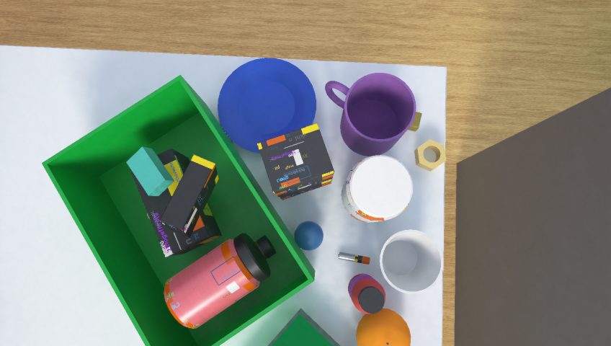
[INFO] line length the block seen at (150,171) to the point at (320,333): 0.306 m
[INFO] line length the bottle seen at (367,293) to the nut seen at (437,151): 0.238 m
[INFO] the block seen at (150,171) depth from viewpoint: 0.509 m
[INFO] the nut seen at (437,151) depth value: 0.586 m
[INFO] the bottle seen at (367,293) camera depth: 0.479 m
[INFO] the jar seen at (377,189) distance from lens: 0.464 m
[INFO] the point at (137,235) z distance from camera: 0.592 m
